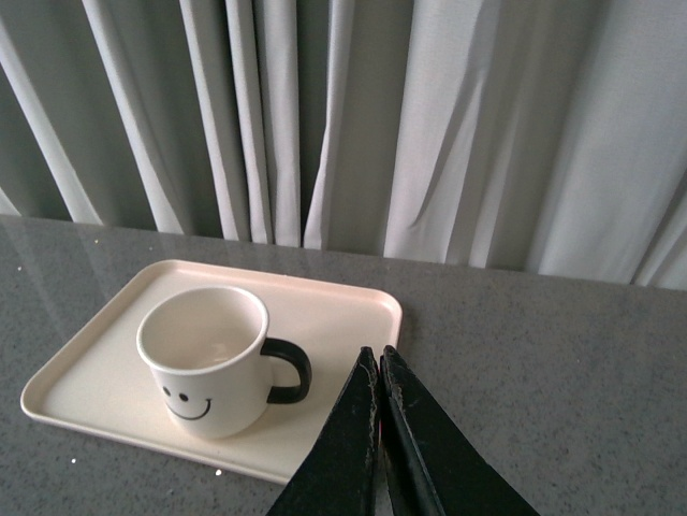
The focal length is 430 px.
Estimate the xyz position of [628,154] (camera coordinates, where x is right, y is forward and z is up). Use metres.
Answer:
(0.268, 0.398, 0.102)

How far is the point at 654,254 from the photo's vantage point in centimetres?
45.9

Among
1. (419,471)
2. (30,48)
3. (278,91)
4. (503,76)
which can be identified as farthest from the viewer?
(30,48)

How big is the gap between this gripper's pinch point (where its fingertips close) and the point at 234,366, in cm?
20.7

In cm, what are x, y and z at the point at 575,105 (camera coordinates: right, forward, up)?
(22.4, 40.9, 15.2)

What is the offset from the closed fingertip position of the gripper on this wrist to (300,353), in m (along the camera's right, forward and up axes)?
(-0.040, 0.213, -0.043)

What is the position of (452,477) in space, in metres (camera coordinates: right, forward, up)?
(0.016, 0.062, -0.031)

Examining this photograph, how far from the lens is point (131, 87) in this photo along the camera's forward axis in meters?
0.462

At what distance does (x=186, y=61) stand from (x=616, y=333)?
544 millimetres

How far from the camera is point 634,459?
0.320 metres

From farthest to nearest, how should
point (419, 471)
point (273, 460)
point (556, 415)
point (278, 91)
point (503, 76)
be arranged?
1. point (278, 91)
2. point (503, 76)
3. point (556, 415)
4. point (273, 460)
5. point (419, 471)

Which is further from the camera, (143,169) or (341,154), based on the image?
(143,169)

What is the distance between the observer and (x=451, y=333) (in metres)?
0.431

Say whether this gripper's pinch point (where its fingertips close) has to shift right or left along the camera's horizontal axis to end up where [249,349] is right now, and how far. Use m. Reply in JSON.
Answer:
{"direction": "left", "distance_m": 0.072}

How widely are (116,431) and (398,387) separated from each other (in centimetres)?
33.8

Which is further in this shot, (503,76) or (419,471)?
(503,76)

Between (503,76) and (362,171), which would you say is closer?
(503,76)

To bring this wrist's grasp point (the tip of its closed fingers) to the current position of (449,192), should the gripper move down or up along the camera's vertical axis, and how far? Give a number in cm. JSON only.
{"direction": "up", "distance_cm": 9.7}

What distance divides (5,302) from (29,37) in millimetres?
292

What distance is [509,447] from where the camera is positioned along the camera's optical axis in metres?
0.328

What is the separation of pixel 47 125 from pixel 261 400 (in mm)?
437

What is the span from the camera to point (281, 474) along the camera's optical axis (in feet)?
1.015

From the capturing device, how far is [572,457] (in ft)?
1.056

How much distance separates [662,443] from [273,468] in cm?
30.3

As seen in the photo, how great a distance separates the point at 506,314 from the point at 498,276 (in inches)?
2.65

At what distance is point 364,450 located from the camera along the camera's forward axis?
0.066m

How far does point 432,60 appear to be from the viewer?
0.372m
